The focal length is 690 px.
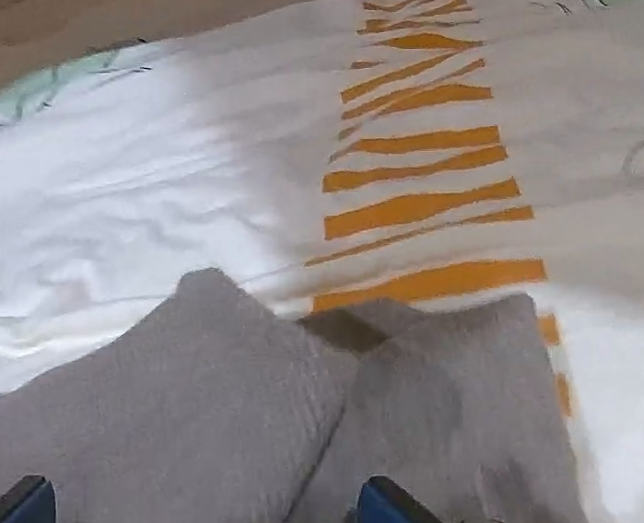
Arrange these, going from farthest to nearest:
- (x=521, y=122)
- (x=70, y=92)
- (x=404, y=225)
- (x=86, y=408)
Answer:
(x=70, y=92)
(x=521, y=122)
(x=404, y=225)
(x=86, y=408)

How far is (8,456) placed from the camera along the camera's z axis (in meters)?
0.187

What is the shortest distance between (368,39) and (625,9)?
0.205 metres

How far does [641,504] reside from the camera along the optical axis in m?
0.162

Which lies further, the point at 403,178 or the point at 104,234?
the point at 104,234

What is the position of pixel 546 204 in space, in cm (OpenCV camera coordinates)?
(9.9, -2.6, 28.9)

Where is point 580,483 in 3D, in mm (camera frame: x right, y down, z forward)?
(74, 59, 174)

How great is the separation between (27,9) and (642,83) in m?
1.010

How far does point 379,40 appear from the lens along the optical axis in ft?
1.722

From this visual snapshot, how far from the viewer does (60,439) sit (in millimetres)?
196

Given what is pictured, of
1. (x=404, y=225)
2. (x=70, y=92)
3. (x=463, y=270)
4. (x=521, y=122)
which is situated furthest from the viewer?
(x=70, y=92)

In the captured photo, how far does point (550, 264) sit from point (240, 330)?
0.124m

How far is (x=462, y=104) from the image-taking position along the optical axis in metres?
0.384

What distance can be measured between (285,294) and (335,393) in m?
0.106

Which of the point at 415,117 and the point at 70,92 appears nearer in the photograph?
the point at 415,117

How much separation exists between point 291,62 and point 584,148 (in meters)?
0.280

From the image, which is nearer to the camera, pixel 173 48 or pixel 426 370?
pixel 426 370

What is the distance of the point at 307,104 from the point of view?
462mm

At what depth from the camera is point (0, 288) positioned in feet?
1.262

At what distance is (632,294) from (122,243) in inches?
10.77

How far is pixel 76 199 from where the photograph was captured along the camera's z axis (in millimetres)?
466

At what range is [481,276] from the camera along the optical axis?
26.0cm

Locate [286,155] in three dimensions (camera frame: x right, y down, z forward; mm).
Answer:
(-20, -64, 408)
